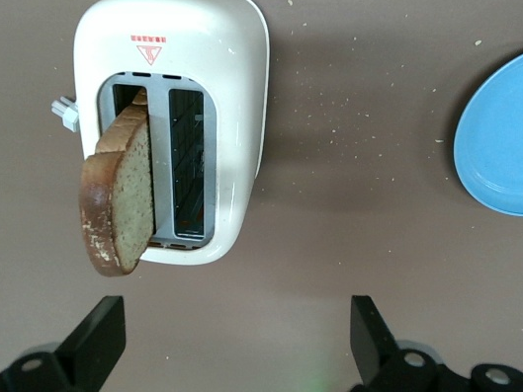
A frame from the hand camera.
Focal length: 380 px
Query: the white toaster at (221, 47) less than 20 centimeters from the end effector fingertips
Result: yes
